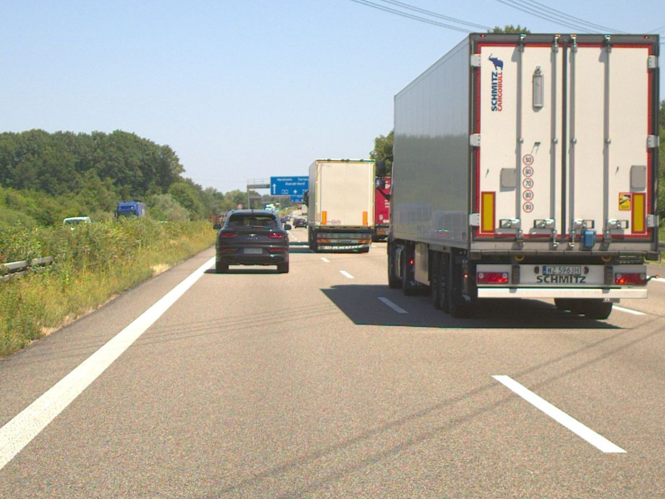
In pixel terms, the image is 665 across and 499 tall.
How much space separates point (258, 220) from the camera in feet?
163

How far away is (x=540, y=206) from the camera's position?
977 inches

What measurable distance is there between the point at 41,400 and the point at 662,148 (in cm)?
1179

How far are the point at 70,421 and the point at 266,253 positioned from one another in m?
35.4

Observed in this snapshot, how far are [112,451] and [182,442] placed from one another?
651mm

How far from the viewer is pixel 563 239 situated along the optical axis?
24.6m

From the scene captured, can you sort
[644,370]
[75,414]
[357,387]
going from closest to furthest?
[75,414], [357,387], [644,370]

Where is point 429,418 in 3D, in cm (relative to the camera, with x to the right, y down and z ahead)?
(73, 127, 1433)

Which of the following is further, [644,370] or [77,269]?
[77,269]

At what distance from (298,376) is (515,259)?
9.55 m

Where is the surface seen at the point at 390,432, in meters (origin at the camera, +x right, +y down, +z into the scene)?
(0.41, 1.28, 13.35)

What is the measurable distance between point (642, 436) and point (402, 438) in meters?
1.76

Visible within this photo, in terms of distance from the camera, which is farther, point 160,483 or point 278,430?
point 278,430

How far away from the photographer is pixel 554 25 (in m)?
24.7

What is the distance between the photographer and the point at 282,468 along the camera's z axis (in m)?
11.4

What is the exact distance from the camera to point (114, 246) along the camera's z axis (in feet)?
141

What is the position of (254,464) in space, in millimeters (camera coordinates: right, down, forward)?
(-476, 1308, 11624)

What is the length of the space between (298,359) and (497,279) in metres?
5.59

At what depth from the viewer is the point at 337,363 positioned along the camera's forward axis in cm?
1960

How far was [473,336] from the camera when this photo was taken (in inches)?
951

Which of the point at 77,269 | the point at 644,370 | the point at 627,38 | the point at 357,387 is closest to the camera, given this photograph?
the point at 357,387

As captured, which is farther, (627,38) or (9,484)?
(627,38)

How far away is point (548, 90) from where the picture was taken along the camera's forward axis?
81.1 ft
